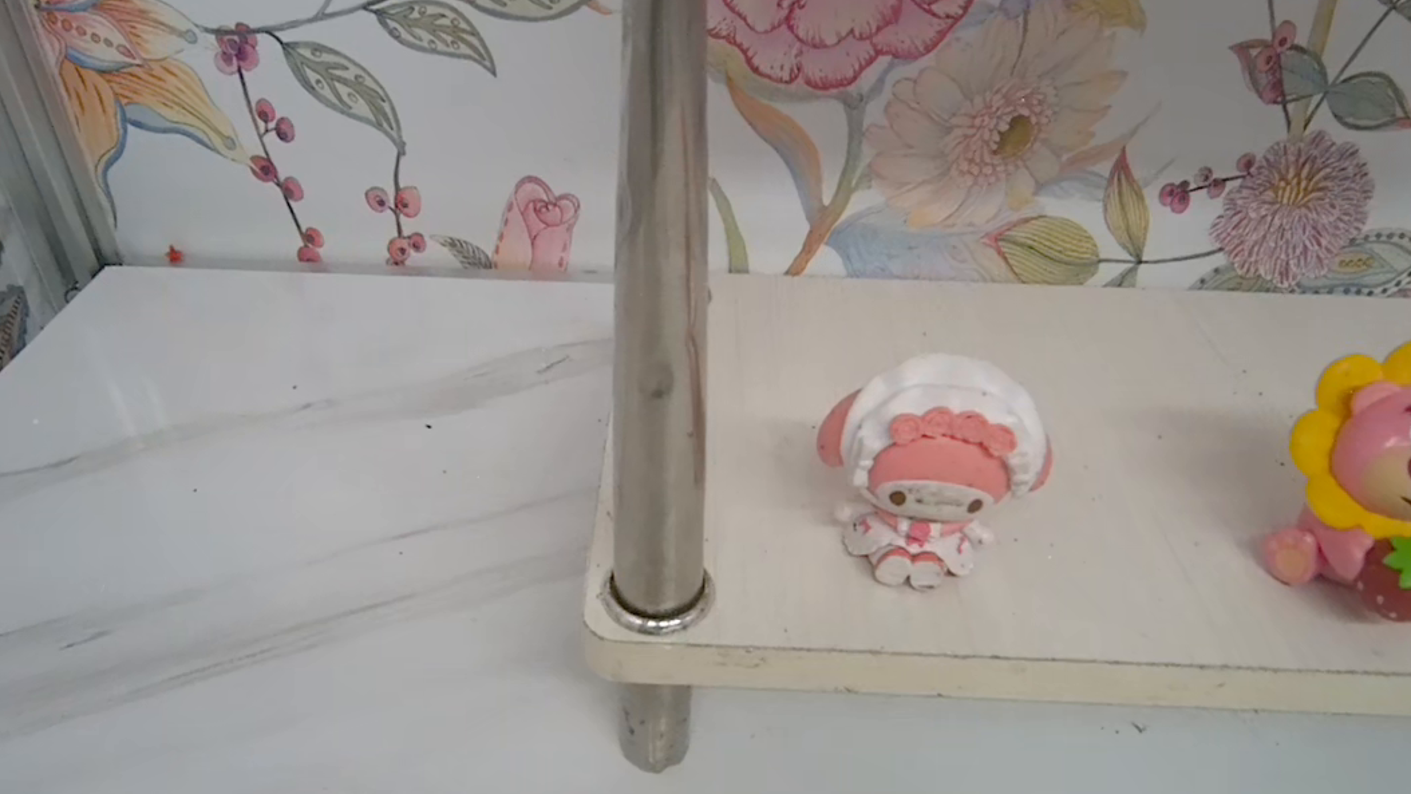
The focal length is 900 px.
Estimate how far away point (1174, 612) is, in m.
0.25
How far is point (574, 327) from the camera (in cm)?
47.9
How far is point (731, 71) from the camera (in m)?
0.50
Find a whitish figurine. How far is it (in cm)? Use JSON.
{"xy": [936, 437], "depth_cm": 22.3}
